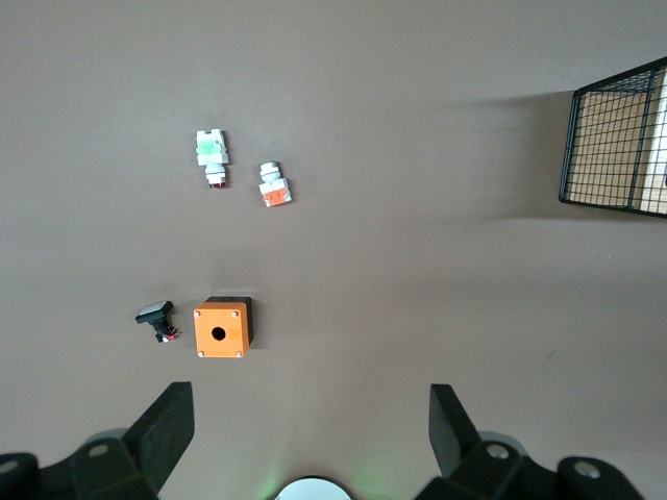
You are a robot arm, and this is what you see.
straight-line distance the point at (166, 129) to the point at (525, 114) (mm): 529
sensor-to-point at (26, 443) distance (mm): 739
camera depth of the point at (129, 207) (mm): 636
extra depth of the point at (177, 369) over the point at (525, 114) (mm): 119
